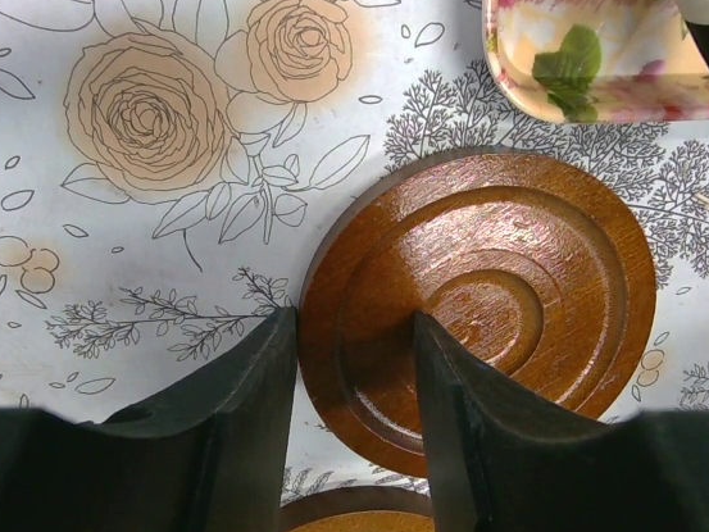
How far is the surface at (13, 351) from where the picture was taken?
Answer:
The surface at (13, 351) sits about 5.5 in away.
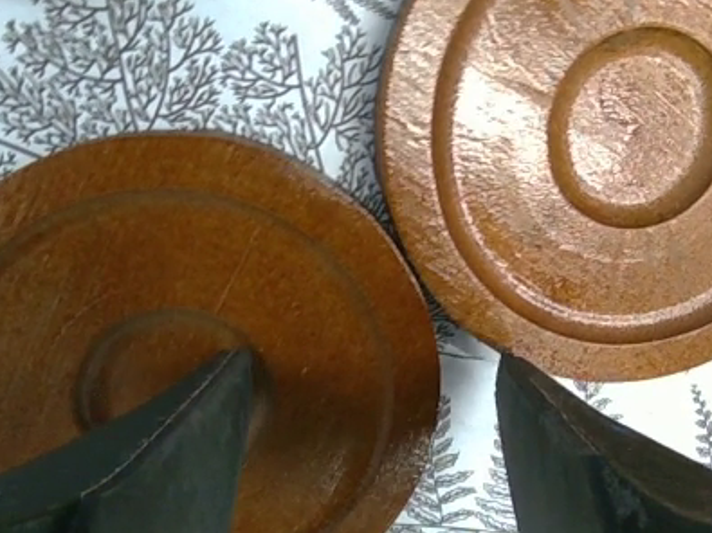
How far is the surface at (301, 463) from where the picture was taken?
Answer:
The surface at (301, 463) sits about 6.0 in away.
